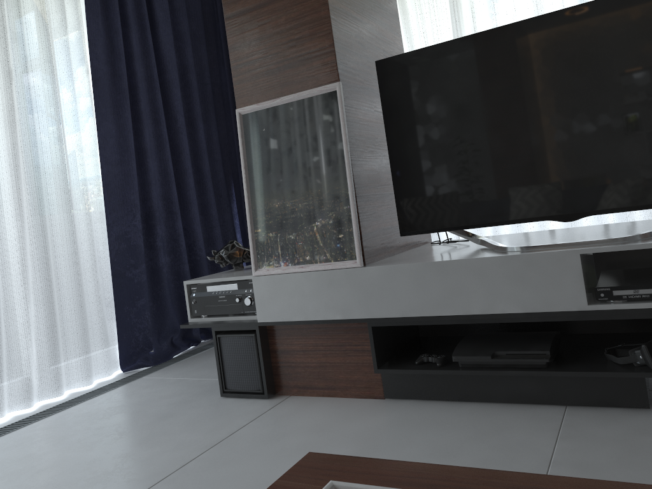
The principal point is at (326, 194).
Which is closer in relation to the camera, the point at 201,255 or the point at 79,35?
the point at 79,35

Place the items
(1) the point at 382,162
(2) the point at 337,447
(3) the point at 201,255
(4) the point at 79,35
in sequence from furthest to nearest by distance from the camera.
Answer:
(3) the point at 201,255 > (4) the point at 79,35 > (1) the point at 382,162 > (2) the point at 337,447

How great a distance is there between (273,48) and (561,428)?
1.69 m

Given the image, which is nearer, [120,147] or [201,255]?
[120,147]

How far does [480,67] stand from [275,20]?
32.9 inches

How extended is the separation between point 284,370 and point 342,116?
106 centimetres

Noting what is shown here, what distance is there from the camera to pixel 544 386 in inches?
72.0

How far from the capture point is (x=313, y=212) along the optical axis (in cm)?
219

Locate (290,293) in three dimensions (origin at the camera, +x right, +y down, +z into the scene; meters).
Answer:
(-0.14, 0.39, 2.22)

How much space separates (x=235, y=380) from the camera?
7.78 ft

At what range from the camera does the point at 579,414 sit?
1728 mm

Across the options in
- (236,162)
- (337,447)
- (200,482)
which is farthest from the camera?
(236,162)

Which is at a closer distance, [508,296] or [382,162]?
[508,296]

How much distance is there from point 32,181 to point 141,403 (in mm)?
1228

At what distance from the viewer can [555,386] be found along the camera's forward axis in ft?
5.94

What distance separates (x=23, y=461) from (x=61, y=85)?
6.30 ft

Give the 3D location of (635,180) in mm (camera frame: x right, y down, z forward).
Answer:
(998, -44, 1813)

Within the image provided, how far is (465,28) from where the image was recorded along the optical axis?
342 cm

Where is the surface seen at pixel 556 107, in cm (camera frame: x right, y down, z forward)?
(79, -30, 192)

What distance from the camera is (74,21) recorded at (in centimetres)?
316

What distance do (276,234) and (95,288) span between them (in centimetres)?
135

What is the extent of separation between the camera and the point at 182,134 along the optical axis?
3.71 metres

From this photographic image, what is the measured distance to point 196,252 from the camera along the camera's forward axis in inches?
146
